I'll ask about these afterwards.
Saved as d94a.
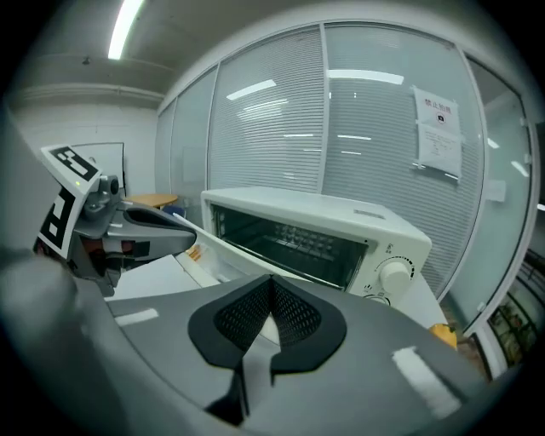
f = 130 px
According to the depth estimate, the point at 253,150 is 88.1cm from the camera.
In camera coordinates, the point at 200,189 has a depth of 128.5cm.
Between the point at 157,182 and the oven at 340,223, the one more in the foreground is the oven at 340,223.
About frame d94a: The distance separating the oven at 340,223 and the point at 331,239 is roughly 28.0cm.
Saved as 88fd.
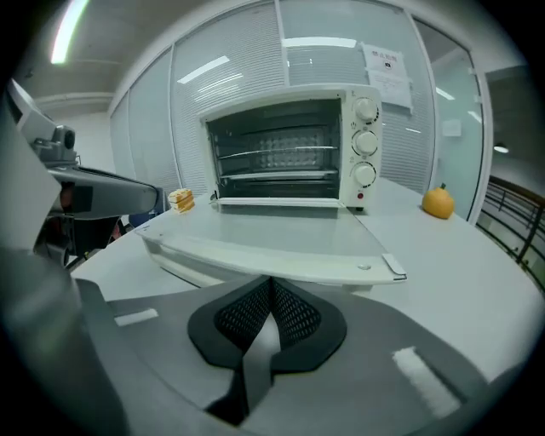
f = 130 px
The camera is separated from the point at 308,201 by 27.3cm.
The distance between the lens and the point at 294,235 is 20.8cm.
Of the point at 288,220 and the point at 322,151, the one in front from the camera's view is the point at 288,220.
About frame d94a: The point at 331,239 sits 39.0cm from the camera.
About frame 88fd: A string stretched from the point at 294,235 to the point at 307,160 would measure 35.4cm.
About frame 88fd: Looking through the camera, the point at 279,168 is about 49.0cm away.
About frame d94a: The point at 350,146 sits 59.1cm from the camera.
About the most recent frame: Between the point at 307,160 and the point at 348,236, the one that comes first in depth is the point at 348,236.
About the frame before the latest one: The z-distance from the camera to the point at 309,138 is 68.5cm.
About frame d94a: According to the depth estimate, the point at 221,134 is 99.0cm from the camera.
